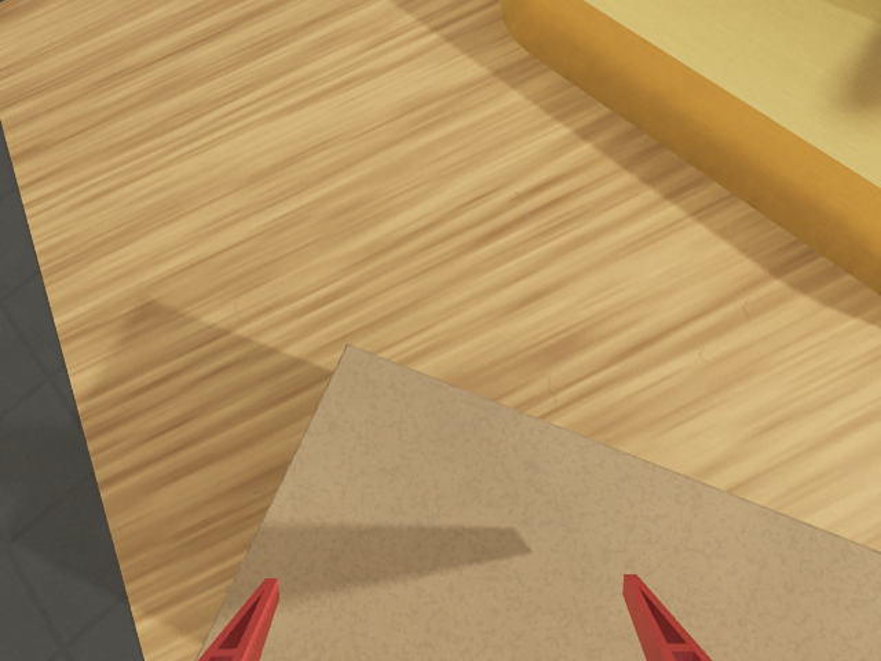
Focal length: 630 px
Is point (215, 612) positioned to the left or right of the gripper in this frame? Tell me briefly. Left for point (215, 612).
Left or right of the claw is the box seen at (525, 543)? Tell me briefly. The box? right.
Fingertips: closer than 0.1 meters to point (720, 94)? Answer yes or no. No.
Need the left-right offset of point (829, 601) wrt the fingertips. I need it in m. Tell me briefly. 0.090 meters to the right, more or less.
How far ahead of the fingertips, in the direction they point, is the box, in m? Tell me briefly. 0.020 meters along the approach axis.
